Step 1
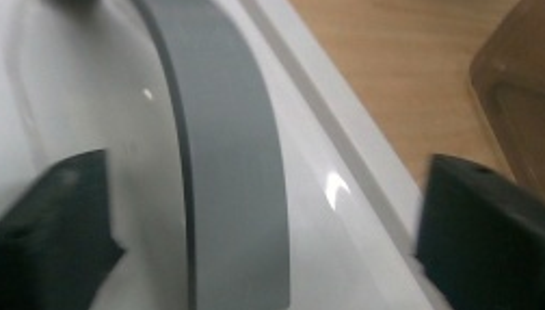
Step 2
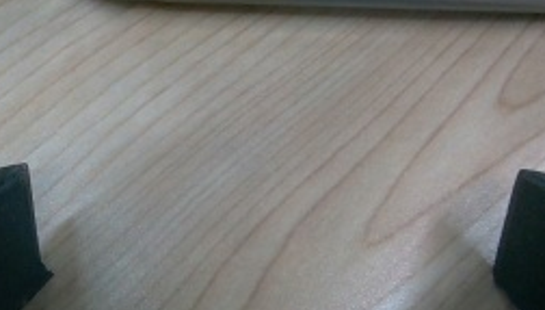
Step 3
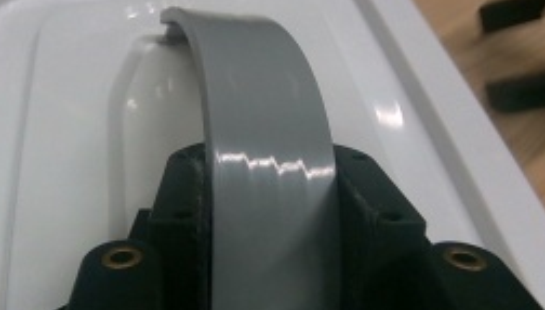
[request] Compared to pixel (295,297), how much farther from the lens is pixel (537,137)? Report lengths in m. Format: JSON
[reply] {"result_m": 0.241}
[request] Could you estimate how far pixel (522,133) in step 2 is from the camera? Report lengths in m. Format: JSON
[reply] {"result_m": 0.119}
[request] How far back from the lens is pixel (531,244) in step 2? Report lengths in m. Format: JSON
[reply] {"result_m": 0.082}
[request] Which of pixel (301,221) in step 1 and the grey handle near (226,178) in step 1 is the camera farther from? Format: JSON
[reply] {"result": "pixel (301,221) in step 1"}
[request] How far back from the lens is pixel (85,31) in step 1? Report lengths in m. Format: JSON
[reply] {"result_m": 0.159}
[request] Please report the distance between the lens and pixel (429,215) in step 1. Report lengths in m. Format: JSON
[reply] {"result_m": 0.101}
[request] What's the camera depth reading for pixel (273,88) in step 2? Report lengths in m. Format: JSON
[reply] {"result_m": 0.118}
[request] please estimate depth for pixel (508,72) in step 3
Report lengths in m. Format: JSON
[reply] {"result_m": 0.367}
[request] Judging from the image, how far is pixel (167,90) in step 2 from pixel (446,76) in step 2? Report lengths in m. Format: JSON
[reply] {"result_m": 0.070}
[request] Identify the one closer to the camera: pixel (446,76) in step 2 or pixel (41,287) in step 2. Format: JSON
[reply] {"result": "pixel (41,287) in step 2"}
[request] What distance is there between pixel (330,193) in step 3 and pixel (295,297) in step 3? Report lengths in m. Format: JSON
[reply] {"result_m": 0.021}
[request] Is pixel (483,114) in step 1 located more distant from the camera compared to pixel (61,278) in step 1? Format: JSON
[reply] {"result": true}
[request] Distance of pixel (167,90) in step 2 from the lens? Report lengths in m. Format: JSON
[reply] {"result_m": 0.114}
